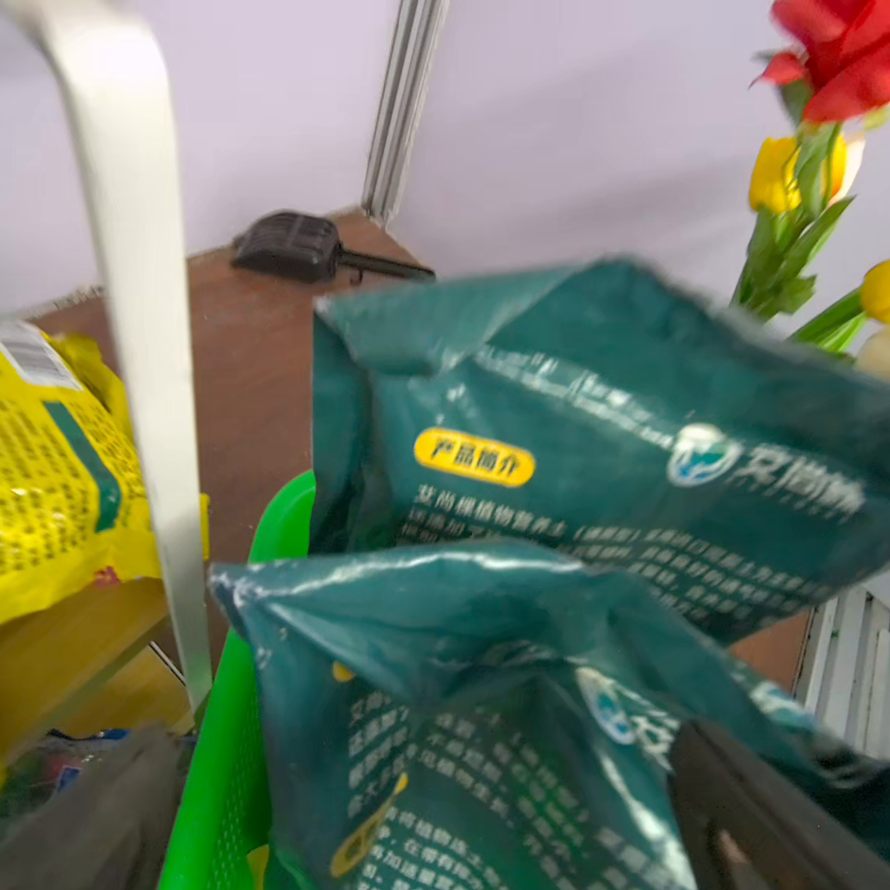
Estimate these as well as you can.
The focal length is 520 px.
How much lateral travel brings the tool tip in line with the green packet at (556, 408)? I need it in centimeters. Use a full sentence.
The horizontal offset in the image from the tool tip to the green packet at (556, 408) is 3.1 cm right.
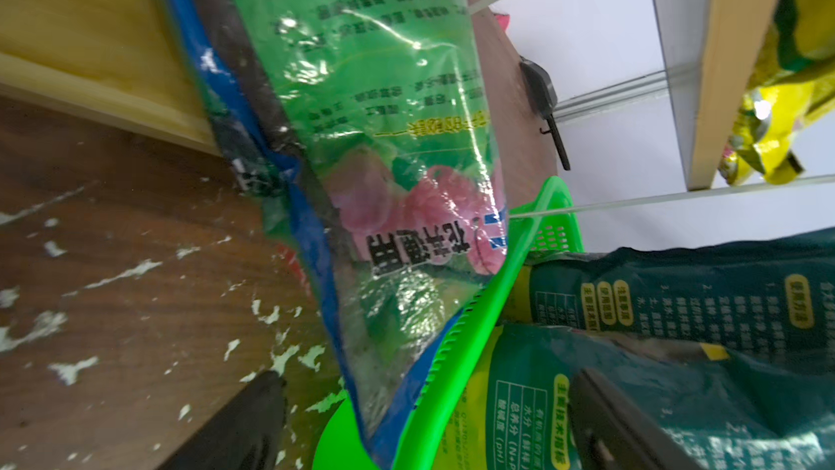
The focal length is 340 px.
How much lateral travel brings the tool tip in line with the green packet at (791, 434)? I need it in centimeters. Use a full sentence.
The horizontal offset in the image from the tool tip to the green packet at (791, 434) is 14.9 cm right.
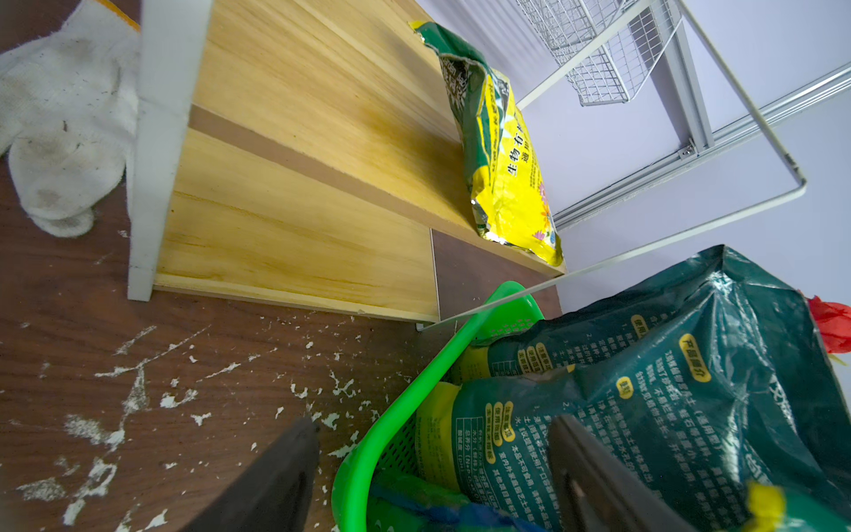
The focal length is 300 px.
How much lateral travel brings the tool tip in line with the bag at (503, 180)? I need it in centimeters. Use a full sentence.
The horizontal offset in the image from the tool tip to the bag at (503, 180) is 4.6 cm right.
